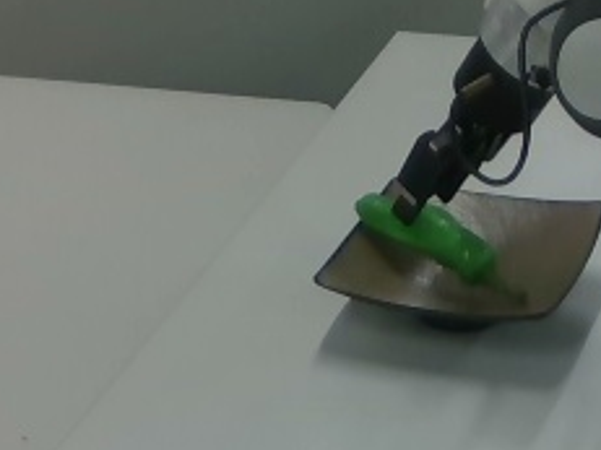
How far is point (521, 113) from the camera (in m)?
1.25
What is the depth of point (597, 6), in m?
1.06
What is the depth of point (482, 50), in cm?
123.4
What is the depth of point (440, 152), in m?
1.25
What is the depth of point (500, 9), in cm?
119.9
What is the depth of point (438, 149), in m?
1.25
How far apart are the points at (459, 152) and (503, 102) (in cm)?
6.7
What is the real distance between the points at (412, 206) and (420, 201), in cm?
0.8
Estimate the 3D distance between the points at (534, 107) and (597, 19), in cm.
18.8
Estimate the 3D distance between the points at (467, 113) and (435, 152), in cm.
4.0
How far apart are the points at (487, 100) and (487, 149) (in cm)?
8.6
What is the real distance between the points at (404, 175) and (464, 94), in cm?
8.3
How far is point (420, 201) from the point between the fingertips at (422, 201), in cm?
4.2
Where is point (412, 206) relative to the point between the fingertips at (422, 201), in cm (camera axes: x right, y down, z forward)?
-1.2, 1.1, -4.0
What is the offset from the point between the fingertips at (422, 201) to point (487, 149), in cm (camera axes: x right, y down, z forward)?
5.1, -3.5, -4.8
